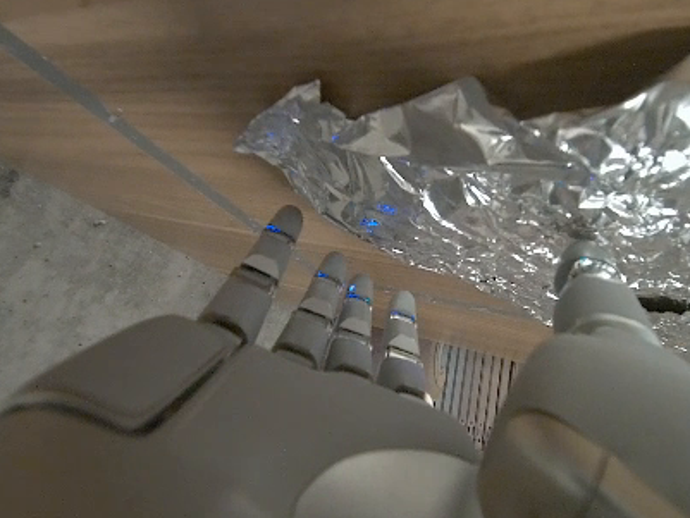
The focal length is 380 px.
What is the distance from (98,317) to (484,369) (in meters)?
0.489

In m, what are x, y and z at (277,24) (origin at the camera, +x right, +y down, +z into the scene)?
(-0.017, -0.058, 0.108)

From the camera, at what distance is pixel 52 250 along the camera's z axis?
0.388 m

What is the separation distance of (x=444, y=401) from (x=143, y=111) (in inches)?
20.14

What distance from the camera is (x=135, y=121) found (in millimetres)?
191

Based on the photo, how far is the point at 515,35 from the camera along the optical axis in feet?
0.283

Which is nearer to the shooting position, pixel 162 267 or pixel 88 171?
pixel 88 171

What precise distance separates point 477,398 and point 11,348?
53.2cm

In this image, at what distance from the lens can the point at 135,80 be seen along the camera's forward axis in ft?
0.520

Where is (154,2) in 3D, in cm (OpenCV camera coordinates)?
(-5.3, -6.6, 11.7)

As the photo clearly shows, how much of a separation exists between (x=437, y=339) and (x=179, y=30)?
487mm

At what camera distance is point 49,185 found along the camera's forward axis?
14.71 inches

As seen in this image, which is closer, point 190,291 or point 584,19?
point 584,19

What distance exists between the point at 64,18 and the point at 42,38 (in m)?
0.023

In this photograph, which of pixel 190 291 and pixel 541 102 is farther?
pixel 190 291

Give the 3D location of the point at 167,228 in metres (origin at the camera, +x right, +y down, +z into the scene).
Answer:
(-0.171, -0.027, 0.392)

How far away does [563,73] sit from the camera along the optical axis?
0.296 feet

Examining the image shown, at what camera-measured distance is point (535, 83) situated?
9.6 cm

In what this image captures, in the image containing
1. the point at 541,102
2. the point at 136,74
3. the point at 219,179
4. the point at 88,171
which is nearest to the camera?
the point at 541,102

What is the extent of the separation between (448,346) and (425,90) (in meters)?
0.512

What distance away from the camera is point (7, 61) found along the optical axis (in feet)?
0.584

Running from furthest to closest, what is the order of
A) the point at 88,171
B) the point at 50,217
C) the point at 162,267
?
the point at 162,267 → the point at 50,217 → the point at 88,171

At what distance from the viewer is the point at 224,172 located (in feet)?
0.710
